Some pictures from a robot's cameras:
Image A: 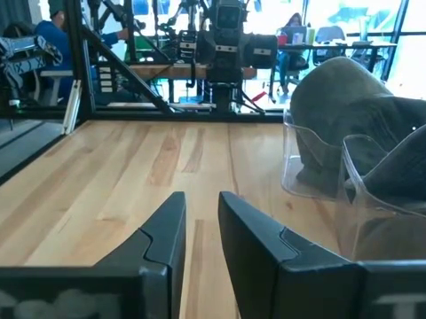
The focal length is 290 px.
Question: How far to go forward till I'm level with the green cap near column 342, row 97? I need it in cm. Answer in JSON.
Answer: {"estimate_cm": 33.2}

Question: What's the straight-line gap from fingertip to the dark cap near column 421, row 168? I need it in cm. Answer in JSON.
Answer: {"estimate_cm": 20.3}

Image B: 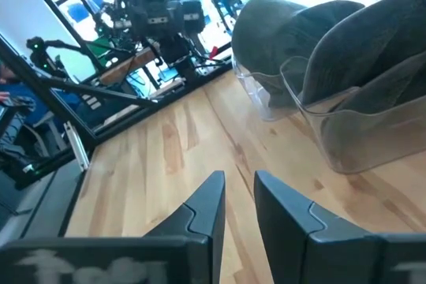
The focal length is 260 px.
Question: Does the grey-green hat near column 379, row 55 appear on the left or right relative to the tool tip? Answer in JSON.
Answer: {"estimate": "right"}

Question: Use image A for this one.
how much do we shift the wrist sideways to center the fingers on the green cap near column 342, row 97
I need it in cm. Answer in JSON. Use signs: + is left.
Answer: {"left_cm": -22.7}

